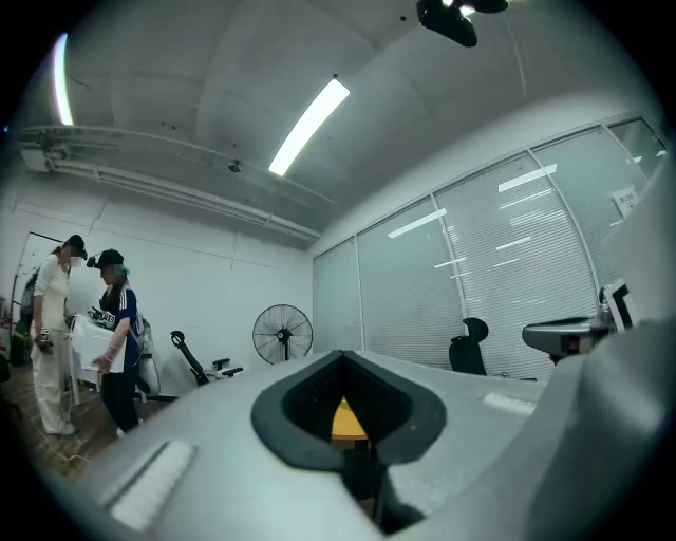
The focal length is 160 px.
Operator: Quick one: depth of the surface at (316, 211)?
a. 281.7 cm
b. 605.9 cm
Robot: a.
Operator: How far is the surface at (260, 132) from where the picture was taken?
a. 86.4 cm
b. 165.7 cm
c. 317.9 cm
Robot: b.
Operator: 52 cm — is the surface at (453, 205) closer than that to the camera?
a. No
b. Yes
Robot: a.
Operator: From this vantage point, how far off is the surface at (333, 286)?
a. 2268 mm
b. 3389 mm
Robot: a.
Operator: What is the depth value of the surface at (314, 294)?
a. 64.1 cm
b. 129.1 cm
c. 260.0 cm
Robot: c.
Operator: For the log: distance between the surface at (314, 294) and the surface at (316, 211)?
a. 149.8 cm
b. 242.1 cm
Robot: a.
